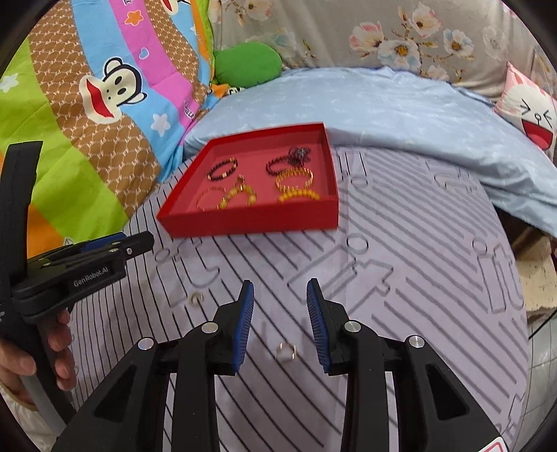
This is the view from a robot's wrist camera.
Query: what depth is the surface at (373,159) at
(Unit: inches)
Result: 13.3 in
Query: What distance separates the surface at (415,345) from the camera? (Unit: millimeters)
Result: 61 mm
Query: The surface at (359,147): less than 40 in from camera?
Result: Yep
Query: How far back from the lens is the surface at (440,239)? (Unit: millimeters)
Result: 212 mm
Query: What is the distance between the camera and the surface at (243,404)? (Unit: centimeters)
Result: 14.6 cm
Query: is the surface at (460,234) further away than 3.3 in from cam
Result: Yep
